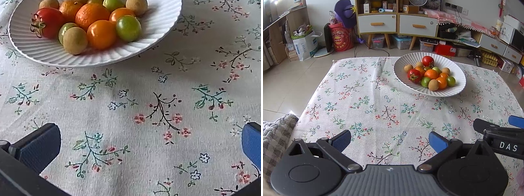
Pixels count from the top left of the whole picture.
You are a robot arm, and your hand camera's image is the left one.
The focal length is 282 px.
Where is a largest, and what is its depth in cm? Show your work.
Location: (92, 16)
Edges: (76, 23), (104, 7)
Size in pixels = sqrt((104 - 76)**2 + (23 - 7)**2) = 32 px
Actual size ~ 3.7 cm
Depth = focal length * actual size / size in pixels = 282 * 3.7 / 32 = 32.6 cm
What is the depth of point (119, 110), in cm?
26.1
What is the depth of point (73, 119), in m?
0.256
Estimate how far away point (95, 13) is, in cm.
30.5
